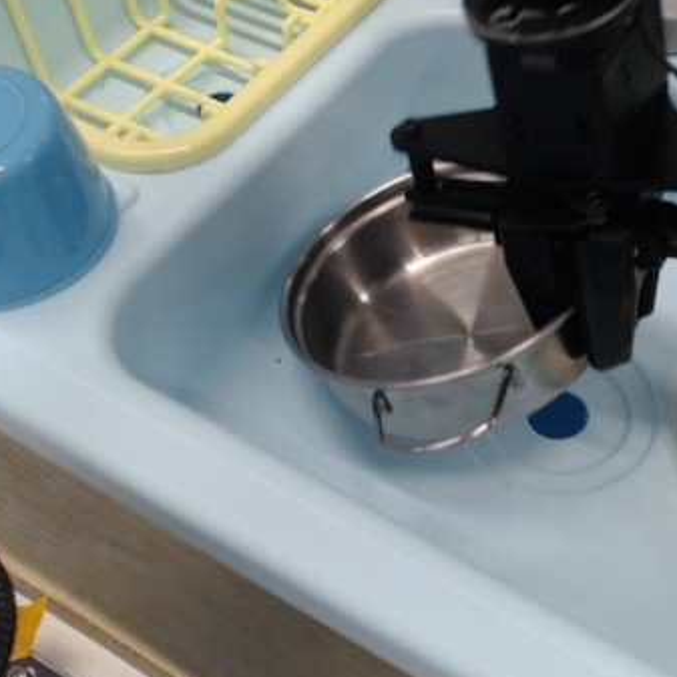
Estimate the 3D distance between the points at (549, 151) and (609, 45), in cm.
3.1
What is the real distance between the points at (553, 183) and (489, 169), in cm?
2.0
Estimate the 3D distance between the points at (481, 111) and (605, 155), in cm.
4.9
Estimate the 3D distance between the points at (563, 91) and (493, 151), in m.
0.036
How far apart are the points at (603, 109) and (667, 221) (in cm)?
4.0
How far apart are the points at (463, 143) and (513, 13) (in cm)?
5.2
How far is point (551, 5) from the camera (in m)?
0.266
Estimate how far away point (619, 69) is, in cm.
28.7
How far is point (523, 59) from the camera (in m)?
0.280
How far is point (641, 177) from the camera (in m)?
0.292
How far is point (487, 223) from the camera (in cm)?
33.0
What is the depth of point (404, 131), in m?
0.327
